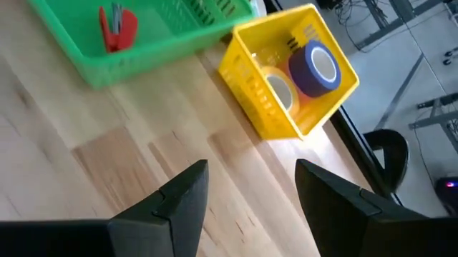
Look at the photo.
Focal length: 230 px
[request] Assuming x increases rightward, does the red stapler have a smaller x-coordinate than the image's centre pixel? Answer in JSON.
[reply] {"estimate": "yes"}
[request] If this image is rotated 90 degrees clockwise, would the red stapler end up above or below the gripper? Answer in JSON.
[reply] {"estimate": "above"}
